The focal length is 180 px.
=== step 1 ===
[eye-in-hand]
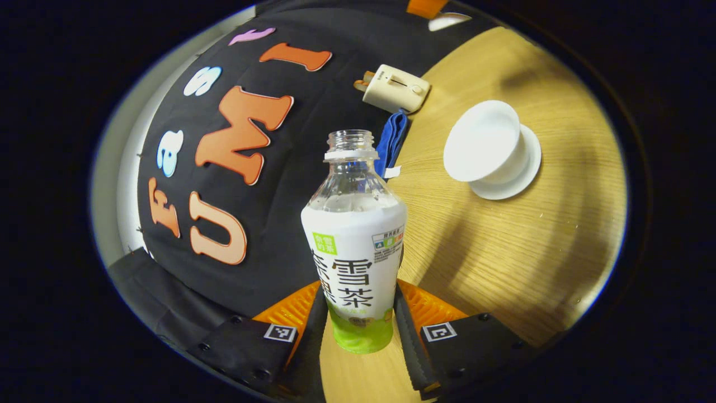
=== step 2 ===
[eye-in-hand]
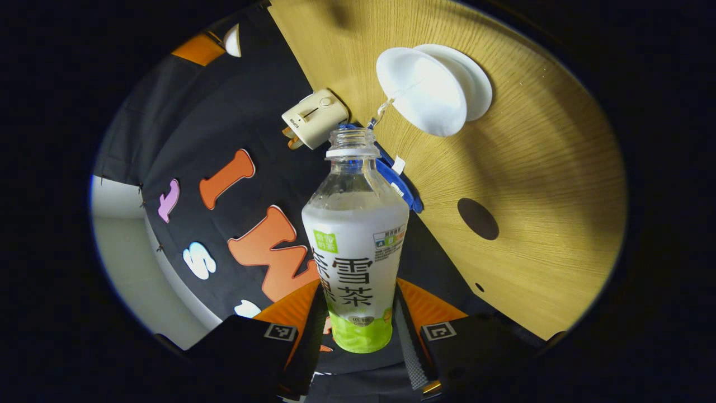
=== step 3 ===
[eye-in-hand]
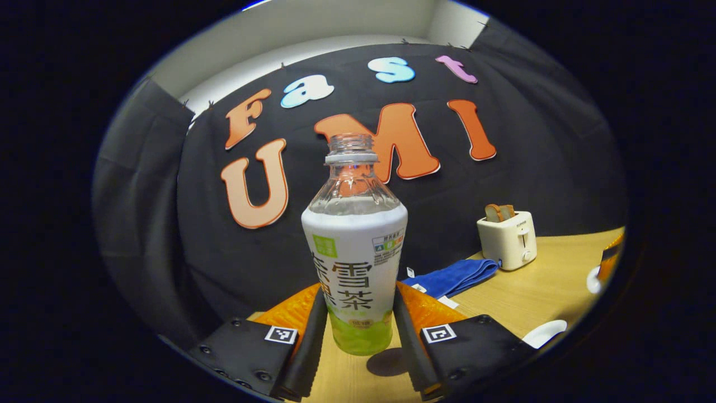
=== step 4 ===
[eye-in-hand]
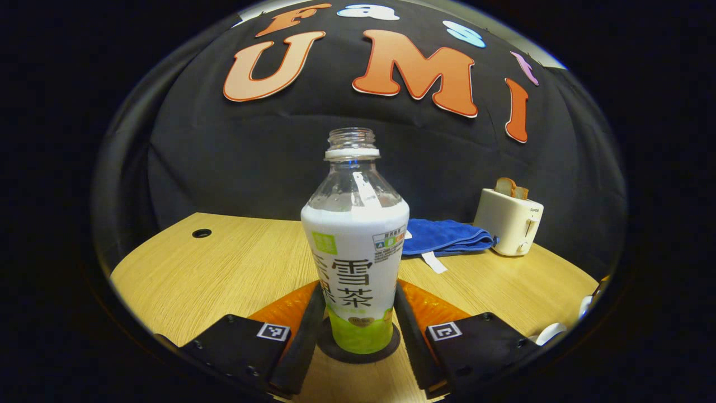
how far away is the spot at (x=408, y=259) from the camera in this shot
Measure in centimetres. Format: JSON {"value_cm": 30.0}
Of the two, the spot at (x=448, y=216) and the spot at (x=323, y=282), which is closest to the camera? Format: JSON {"value": "spot at (x=323, y=282)"}
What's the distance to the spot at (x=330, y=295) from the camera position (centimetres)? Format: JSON {"value_cm": 9.5}
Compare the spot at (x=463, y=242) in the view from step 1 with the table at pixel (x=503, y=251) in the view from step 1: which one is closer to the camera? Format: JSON {"value": "table at pixel (x=503, y=251) in the view from step 1"}
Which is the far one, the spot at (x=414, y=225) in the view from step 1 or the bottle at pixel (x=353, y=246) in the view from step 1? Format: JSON {"value": "spot at (x=414, y=225) in the view from step 1"}
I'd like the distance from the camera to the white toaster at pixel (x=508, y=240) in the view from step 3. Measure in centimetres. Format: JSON {"value_cm": 31.6}
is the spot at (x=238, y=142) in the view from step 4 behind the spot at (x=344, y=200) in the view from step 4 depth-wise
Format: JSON {"value": true}
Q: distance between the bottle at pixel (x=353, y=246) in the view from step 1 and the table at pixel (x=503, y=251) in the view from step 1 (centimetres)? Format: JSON {"value_cm": 10.9}
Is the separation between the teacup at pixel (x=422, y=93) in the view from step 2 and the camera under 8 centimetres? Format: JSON {"value": false}
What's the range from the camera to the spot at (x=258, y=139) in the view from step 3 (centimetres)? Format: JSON {"value_cm": 56.4}
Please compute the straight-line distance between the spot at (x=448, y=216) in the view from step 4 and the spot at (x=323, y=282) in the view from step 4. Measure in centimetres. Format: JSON {"value_cm": 48.3}
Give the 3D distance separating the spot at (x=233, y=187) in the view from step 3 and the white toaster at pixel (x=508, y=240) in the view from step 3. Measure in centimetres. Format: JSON {"value_cm": 87.3}
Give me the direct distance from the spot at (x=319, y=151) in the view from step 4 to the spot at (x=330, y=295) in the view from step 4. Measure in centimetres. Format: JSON {"value_cm": 34.7}
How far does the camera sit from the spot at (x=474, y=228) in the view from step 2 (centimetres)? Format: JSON {"value_cm": 27.8}
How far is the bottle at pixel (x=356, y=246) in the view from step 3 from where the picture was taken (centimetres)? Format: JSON {"value_cm": 7.6}
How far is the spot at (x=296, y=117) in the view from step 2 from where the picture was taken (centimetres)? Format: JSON {"value_cm": 37.3}
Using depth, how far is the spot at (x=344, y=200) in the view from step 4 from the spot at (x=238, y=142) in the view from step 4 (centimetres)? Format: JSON {"value_cm": 42.6}
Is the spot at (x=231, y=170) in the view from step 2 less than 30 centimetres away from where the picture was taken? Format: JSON {"value": false}
